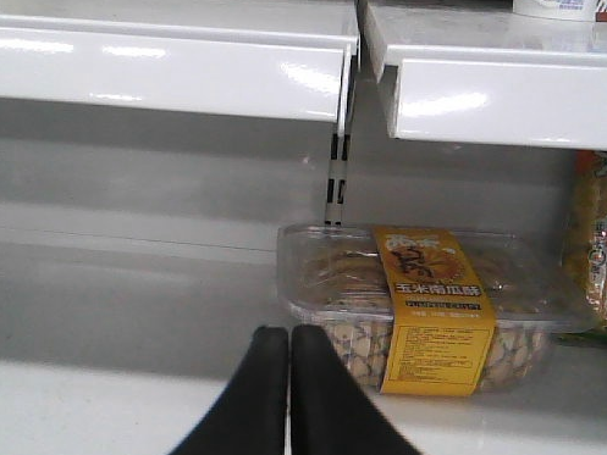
> At which pixel can you see the biscuit box, and how far away, in cm?
x=429, y=312, 44 centimetres
